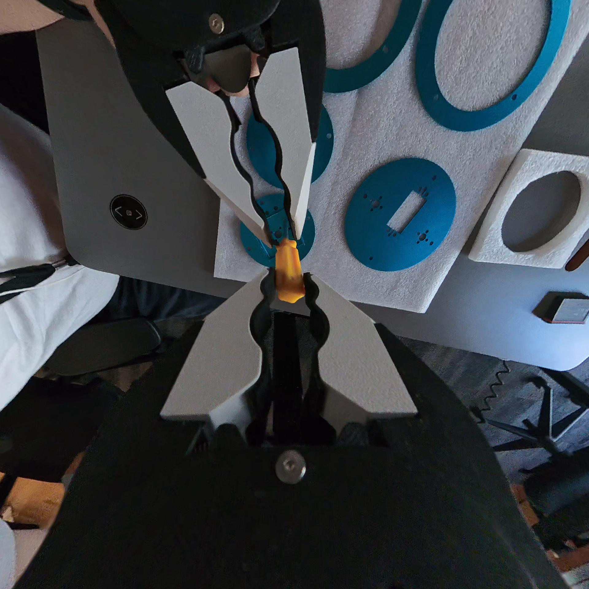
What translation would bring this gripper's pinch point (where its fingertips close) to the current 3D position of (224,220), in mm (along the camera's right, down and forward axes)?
(-72, -64, 106)

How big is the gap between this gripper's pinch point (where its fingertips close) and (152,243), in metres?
0.198

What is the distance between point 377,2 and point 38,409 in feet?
3.429

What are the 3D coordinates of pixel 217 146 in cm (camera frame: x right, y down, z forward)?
(-4.2, -8.0, 13.4)

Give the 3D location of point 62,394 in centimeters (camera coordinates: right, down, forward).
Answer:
(-67.6, 29.1, 72.1)

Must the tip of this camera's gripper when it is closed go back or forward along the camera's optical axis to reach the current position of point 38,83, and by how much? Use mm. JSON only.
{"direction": "forward", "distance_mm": 131}

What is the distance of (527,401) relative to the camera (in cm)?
159.1

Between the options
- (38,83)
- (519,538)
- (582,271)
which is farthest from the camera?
(582,271)

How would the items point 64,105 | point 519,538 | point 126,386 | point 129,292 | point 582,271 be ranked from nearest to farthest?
point 519,538 → point 64,105 → point 582,271 → point 129,292 → point 126,386

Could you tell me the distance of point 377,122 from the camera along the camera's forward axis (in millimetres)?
225

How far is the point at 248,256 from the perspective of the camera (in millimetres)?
281

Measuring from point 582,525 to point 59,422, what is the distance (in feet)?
5.603

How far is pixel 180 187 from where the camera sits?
0.802 feet

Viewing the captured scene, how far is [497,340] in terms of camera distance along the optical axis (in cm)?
37.4

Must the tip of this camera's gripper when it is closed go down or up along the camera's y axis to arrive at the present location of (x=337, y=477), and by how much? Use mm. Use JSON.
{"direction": "down", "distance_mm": 49}

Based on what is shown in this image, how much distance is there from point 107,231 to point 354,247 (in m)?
0.267

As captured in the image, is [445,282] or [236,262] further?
[445,282]

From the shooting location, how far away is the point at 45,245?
26.8 centimetres

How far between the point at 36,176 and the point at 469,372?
1.827 metres

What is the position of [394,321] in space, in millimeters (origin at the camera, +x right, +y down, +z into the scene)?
(140, 37, 345)

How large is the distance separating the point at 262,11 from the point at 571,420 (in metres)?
2.357

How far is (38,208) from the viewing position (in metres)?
0.260

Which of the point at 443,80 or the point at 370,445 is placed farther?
the point at 443,80

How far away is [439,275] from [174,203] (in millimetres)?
315

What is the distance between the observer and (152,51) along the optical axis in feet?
0.357

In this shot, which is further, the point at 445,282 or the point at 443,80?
the point at 445,282

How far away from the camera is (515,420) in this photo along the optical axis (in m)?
1.684
